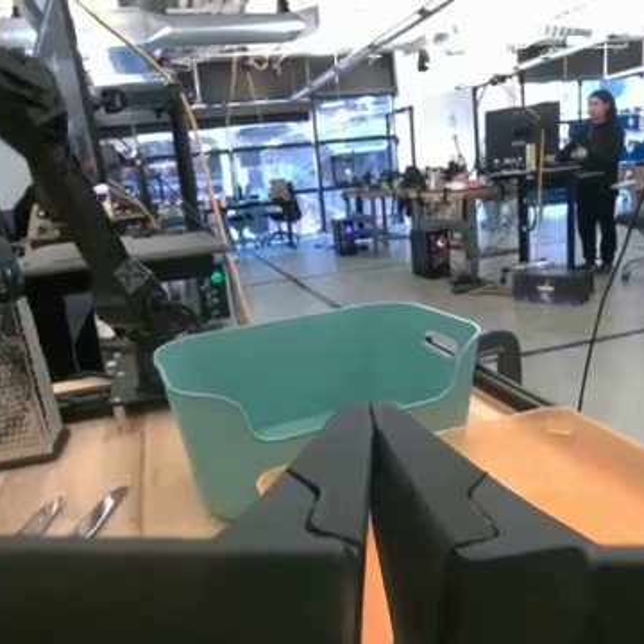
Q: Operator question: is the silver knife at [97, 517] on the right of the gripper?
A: no
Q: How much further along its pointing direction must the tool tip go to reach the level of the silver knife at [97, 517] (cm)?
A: approx. 30.0 centimeters
